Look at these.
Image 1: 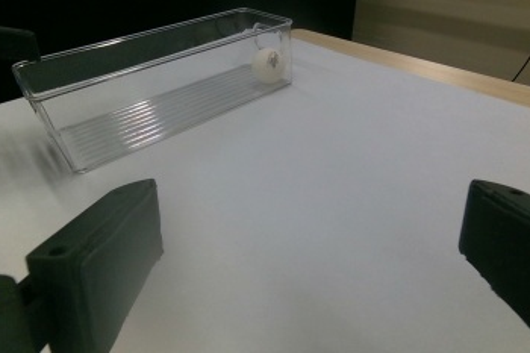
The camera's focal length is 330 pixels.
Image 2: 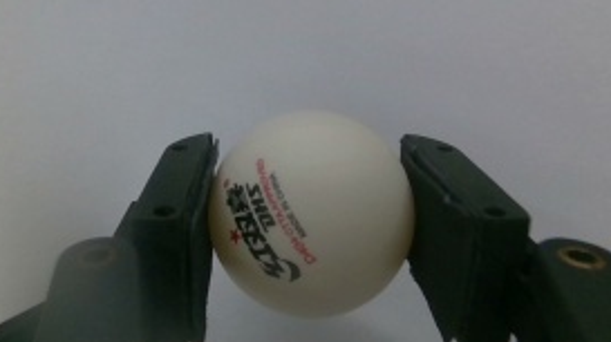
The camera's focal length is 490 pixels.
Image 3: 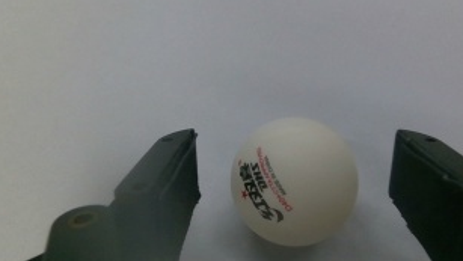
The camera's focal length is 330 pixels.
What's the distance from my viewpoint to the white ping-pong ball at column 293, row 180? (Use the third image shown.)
From where the picture was taken, the white ping-pong ball at column 293, row 180 is about 9.0 centimetres away.
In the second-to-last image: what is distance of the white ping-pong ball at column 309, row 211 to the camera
Relative to the camera, the white ping-pong ball at column 309, row 211 sits at a depth of 7.3 centimetres.
